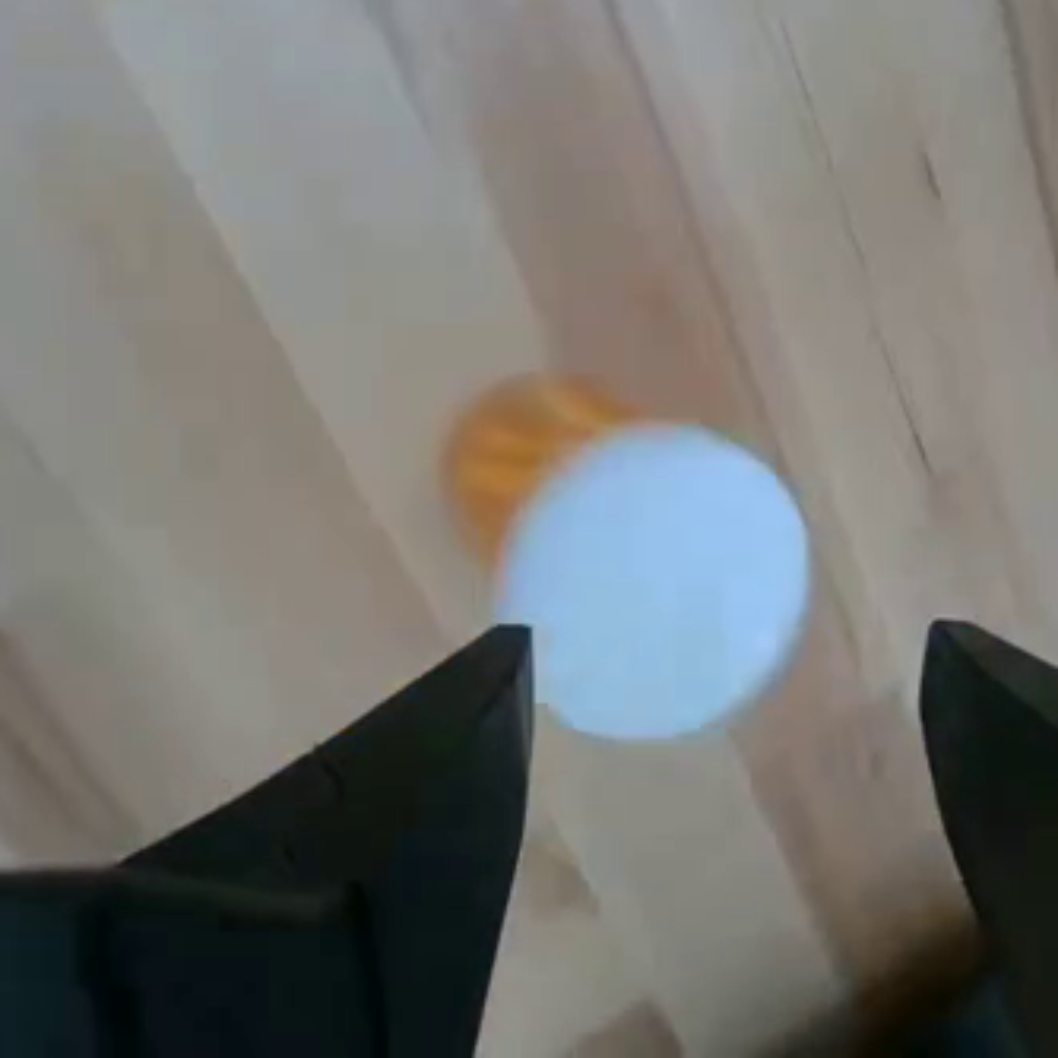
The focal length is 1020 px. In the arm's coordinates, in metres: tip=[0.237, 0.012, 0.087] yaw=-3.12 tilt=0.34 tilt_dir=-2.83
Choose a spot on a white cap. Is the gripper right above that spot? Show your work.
White cap: pixel (657, 552)
Going straight down, the gripper lands at: (630, 563)
Gap right in the image ≈ 0.004 m
Gap up in the image ≈ 0.001 m
Image right, in the arm's axes = (cos(yaw), sin(yaw)) = (cos(-3.12), sin(-3.12)) = (-1.000, -0.022)
Image up, in the arm's axes = (-sin(yaw), cos(yaw)) = (0.022, -1.000)
Move = gap right × image right + gap up × image up = 0.004 × (-1.000, -0.022) + 0.001 × (0.022, -1.000) = (-0.004, -0.001) m
Target = tip + move = (0.237, 0.012) + (-0.004, -0.001) = (0.233, 0.011) m
Distance to move = √((-0.004)² + (-0.001)²) = 0.004 m
Lined up (within 0.02 m)? 0.004 < 0.02, so yes
